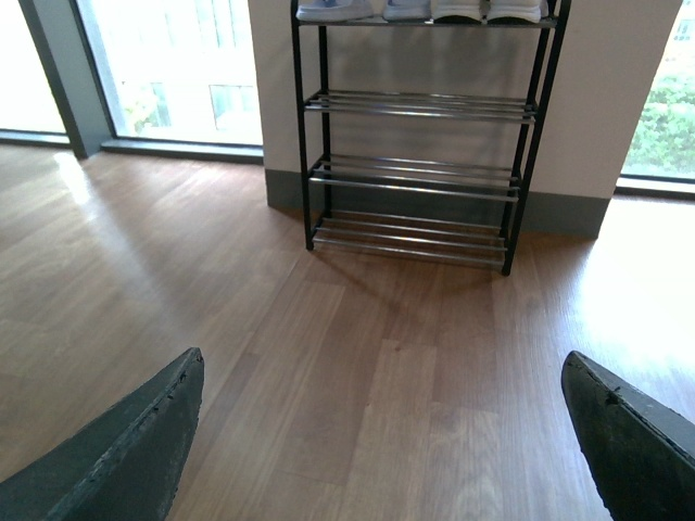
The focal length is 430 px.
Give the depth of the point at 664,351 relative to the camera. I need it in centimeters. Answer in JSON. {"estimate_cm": 79.6}
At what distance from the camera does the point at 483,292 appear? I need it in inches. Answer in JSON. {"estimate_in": 37.8}
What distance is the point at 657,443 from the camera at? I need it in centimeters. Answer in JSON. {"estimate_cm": 7.2}
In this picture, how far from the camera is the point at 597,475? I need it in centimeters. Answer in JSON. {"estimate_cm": 8.6}
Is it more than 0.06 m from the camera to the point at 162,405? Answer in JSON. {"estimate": true}
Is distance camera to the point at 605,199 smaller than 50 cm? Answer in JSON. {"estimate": false}
